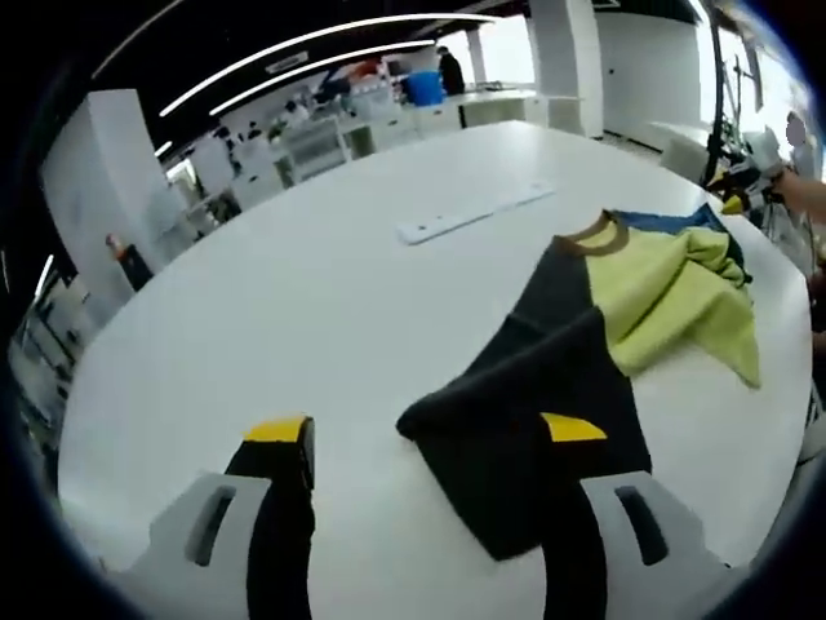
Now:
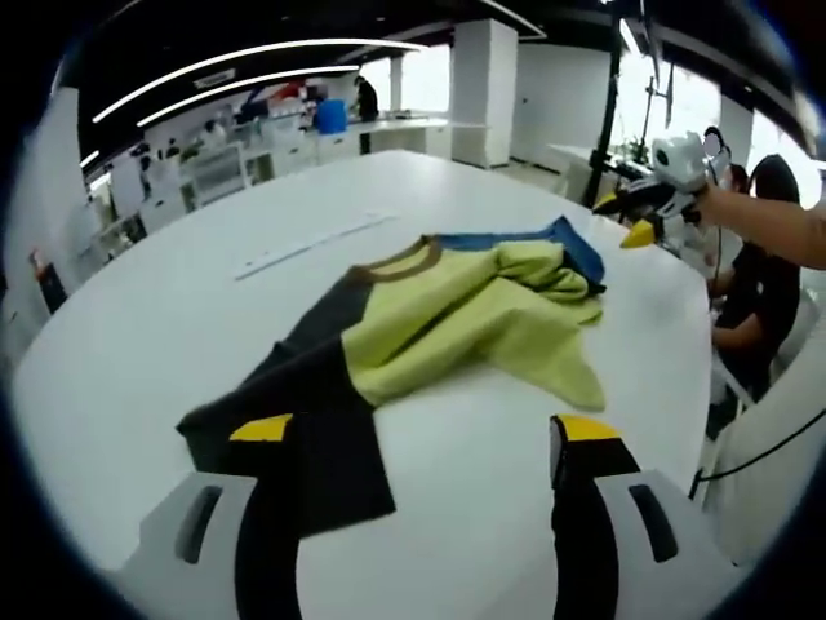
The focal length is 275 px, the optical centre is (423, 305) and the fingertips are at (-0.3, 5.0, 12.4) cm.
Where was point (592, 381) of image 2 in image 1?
[757, 361]
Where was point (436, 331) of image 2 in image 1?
[659, 309]
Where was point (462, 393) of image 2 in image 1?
[680, 368]
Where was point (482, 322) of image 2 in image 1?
[701, 302]
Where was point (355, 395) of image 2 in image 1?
[612, 371]
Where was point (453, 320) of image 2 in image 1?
[671, 299]
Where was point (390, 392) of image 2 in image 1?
[639, 366]
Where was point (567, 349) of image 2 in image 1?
[745, 331]
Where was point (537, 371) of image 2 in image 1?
[726, 350]
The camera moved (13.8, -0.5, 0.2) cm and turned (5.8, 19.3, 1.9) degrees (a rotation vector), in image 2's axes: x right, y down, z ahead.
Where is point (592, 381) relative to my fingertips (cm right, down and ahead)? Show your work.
Match in image 1: (757, 361)
Lens distortion: too large to triangulate
Depth ≈ 20.6 cm
Right of the camera ≈ 15.2 cm
Down from the camera ≈ 6.9 cm
Offset = (right, down, depth) − fingertips = (15.2, 6.9, 20.6) − (-0.3, 5.0, 12.4) = (15.5, 1.9, 8.2) cm
Is that point where the fingertips would close? no
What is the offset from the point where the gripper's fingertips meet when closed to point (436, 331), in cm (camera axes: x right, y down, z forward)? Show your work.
Match in image 1: (659, 309)
Lens distortion: too large to triangulate
Depth ≈ 24.1 cm
Right of the camera = (x − centre x) × depth ÷ focal length = (436 − 423) × 24.1 ÷ 275 = 1.1 cm
Down from the camera = (y − centre y) × depth ÷ focal length = (331 − 305) × 24.1 ÷ 275 = 2.3 cm
Offset = (right, down, depth) − fingertips = (1.1, 2.3, 24.1) − (-0.3, 5.0, 12.4) = (1.4, -2.7, 11.7) cm
Is that point where the fingertips would close? no
